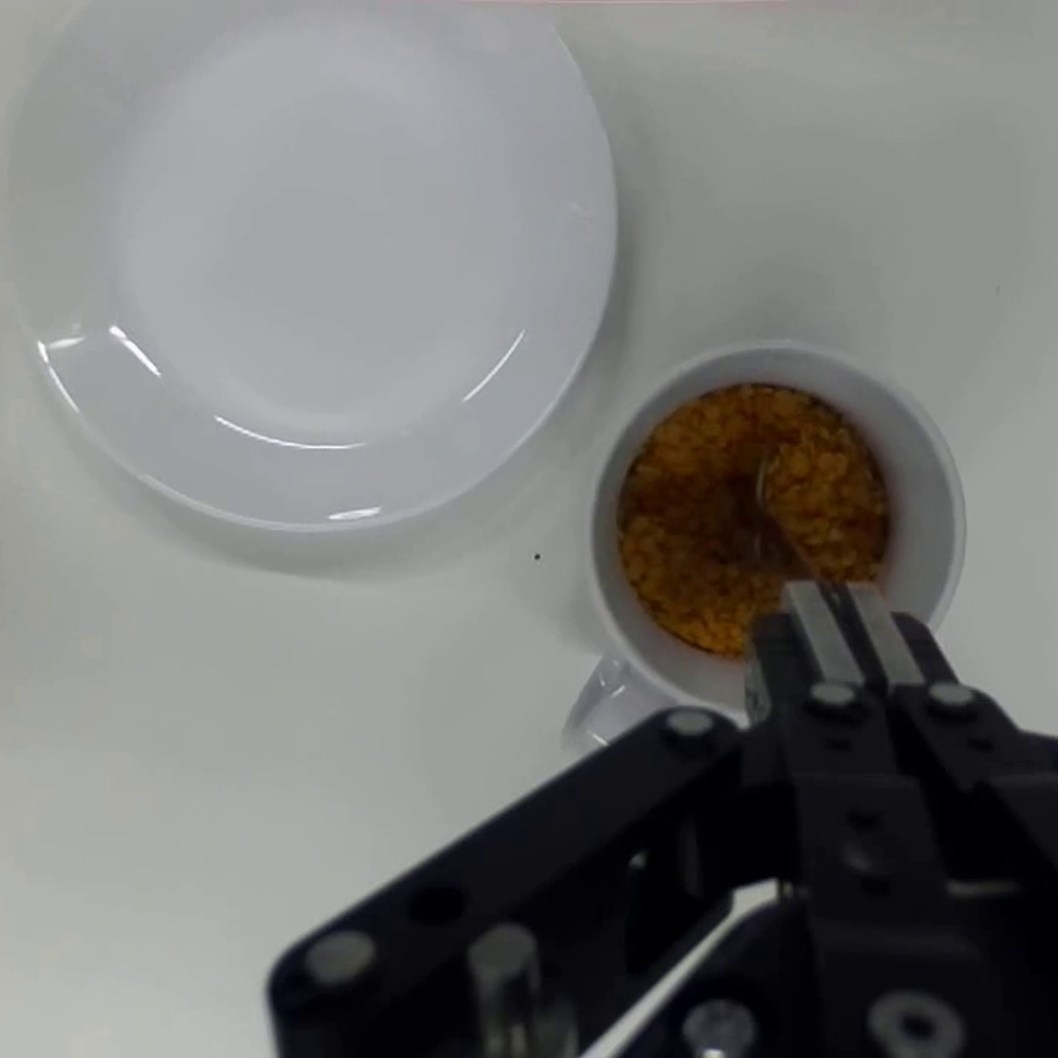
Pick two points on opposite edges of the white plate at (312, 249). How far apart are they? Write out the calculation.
Physical span ≈ 18.9 cm
Edge pixels: (11, 285), (614, 285)
Span in pixels = 614 - 11 = 603 px
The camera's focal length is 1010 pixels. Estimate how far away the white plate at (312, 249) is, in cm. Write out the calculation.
Distance from the camera = focal length × physical span / span in pixels = 1010 × 18.9 / 603 = 31.7 cm
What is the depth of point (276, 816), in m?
0.34
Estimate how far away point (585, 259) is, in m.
0.31
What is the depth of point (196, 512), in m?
0.33
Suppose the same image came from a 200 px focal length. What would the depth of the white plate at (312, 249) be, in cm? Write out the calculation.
Distance from the camera = focal length × physical span / span in pixels = 200 × 18.9 / 603 = 6.3 cm
